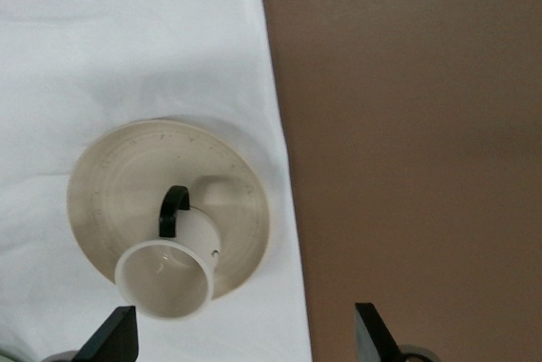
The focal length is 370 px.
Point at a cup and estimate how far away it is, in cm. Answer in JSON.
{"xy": [164, 275], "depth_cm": 44.9}
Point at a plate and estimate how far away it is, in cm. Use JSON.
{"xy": [121, 179], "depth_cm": 41.1}
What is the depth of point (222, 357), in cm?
50.3
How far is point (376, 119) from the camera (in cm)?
38.7
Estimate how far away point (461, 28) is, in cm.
35.2
